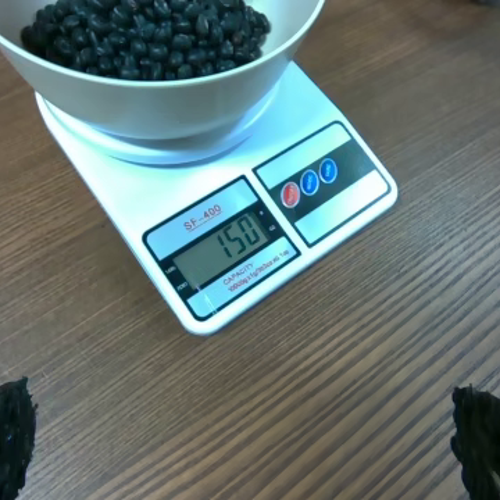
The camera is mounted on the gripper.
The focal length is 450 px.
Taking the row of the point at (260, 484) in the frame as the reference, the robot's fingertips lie above it.
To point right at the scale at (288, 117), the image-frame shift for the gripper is up.
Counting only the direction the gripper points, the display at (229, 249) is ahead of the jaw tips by 0.15 metres.
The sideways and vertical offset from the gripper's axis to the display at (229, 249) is 0.01 metres to the left and 0.03 metres down.
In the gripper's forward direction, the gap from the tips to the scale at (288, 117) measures 0.21 metres.
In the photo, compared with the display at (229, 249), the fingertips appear lower.
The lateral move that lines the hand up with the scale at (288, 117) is 0.02 metres to the right.
